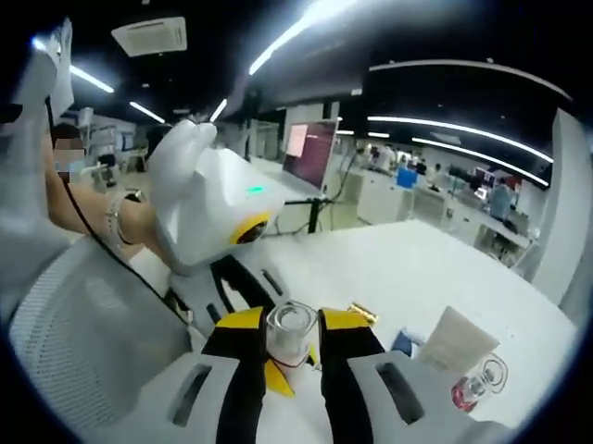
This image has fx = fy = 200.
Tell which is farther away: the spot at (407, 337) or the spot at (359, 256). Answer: the spot at (359, 256)
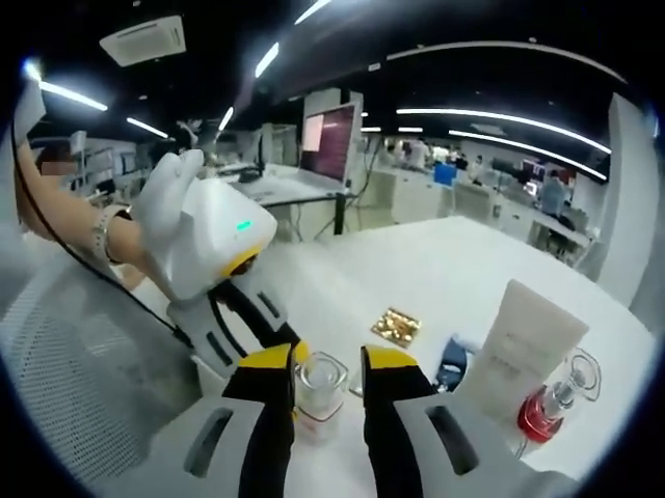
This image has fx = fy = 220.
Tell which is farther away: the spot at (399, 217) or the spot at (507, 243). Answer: the spot at (399, 217)
